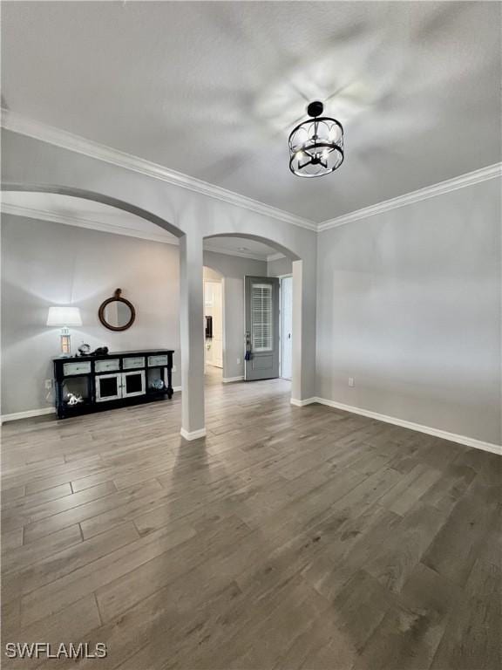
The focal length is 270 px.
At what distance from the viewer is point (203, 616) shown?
1.25 m

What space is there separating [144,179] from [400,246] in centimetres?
306

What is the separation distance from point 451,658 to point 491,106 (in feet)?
10.4

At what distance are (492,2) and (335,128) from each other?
0.82 metres

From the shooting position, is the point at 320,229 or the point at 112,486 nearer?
the point at 112,486

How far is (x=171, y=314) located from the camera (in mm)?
5109

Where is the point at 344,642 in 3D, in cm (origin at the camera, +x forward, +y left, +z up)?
(115, -40, -132)

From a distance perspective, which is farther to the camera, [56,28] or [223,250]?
[223,250]

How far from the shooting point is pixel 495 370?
108 inches

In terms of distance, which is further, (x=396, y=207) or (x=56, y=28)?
(x=396, y=207)

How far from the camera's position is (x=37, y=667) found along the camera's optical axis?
1051 millimetres

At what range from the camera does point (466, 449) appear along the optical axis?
2.84m

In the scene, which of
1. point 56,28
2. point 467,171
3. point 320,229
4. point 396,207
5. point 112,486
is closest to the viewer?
point 56,28

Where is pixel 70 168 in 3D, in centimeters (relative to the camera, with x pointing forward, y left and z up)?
(222, 150, 138)

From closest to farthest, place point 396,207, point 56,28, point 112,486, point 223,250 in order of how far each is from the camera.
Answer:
point 56,28, point 112,486, point 396,207, point 223,250

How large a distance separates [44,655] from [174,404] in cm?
331

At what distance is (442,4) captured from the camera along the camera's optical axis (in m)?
1.30

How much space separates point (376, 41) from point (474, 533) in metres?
3.01

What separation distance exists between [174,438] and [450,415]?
3167 millimetres

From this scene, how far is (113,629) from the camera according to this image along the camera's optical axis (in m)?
1.19

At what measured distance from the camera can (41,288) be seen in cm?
386

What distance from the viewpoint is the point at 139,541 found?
66.0 inches

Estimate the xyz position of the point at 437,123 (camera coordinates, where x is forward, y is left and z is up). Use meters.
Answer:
(2.06, -1.43, 1.63)
